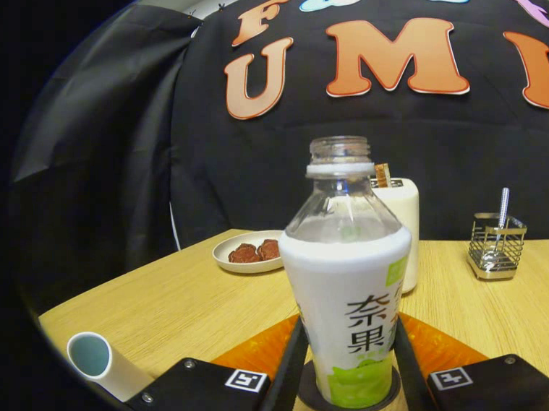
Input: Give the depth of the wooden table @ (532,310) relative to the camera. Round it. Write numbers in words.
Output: twelve centimetres
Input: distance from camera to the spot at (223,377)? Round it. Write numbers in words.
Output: six centimetres
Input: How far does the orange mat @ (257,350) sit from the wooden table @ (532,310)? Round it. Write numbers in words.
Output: thirty-one centimetres
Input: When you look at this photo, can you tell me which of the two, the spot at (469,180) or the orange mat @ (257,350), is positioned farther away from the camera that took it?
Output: the spot at (469,180)
